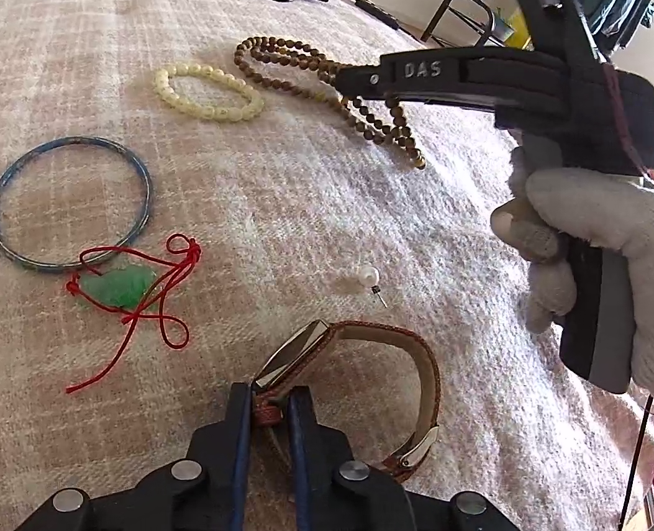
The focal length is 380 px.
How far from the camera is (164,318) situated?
0.121 m

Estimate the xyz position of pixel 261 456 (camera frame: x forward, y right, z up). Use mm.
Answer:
(110, -20, -60)

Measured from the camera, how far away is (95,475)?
0.276ft

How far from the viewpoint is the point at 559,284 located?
0.147 meters

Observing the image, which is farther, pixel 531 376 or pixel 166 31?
pixel 166 31

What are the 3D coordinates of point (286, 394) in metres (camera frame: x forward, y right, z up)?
(0.113, -0.012, -0.040)

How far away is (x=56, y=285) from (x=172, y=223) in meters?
0.051

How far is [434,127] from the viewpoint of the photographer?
28.8cm

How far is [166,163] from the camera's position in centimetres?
15.6

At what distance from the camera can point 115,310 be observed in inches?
4.48

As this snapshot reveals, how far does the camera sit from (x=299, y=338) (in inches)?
4.86

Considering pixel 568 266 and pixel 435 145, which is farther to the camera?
pixel 435 145

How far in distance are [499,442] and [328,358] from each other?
0.314 feet

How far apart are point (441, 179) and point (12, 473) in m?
0.266

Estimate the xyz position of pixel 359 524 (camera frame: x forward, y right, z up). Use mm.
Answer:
(62, 8, -50)

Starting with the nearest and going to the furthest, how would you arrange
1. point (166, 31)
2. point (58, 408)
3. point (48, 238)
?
point (58, 408) < point (48, 238) < point (166, 31)

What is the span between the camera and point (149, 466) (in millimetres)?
93

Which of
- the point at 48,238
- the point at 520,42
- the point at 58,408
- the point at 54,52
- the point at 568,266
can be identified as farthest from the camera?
the point at 520,42

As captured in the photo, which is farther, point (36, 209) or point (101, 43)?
point (101, 43)

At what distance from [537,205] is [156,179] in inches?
6.20

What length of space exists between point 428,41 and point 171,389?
2.120 m

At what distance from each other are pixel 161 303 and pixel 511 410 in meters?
0.167

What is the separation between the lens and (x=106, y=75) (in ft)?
0.574
